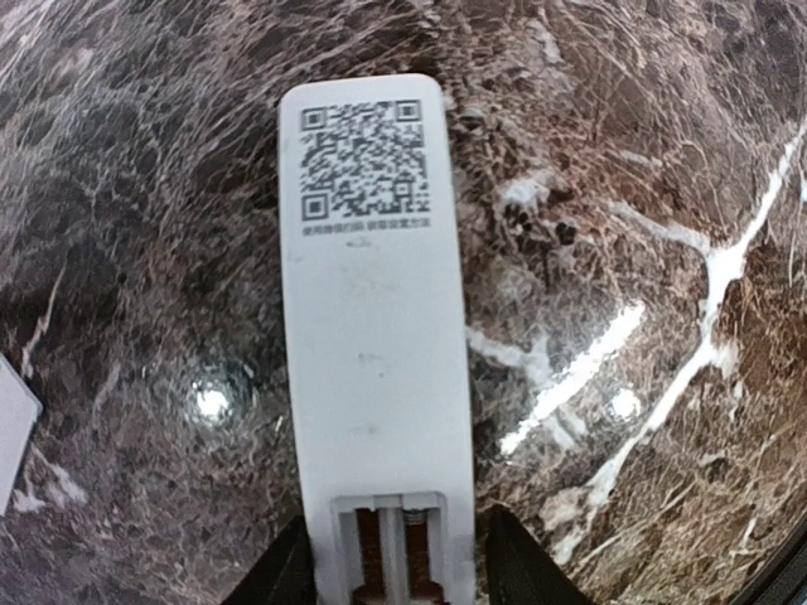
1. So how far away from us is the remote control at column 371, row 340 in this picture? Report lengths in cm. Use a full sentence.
Seen from the camera, the remote control at column 371, row 340 lies at a depth of 8.3 cm.
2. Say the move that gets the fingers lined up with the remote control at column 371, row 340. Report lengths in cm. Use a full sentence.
In its own frame, the gripper should go toward the remote control at column 371, row 340 by 0.7 cm left and 4.7 cm up.
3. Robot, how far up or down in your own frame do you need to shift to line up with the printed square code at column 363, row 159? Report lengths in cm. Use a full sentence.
Measured in the wrist cam image, the printed square code at column 363, row 159's vertical distance from the end effector's aim line is 7.9 cm up.
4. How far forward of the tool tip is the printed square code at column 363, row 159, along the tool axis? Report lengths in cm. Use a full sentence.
Depth-wise, along the approach, the printed square code at column 363, row 159 lies in front of the fingers by 2.5 cm.
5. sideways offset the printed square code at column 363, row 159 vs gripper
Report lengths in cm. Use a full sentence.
Seen from the wrist camera, the printed square code at column 363, row 159 is offset from the fingertips by 0.8 cm left.
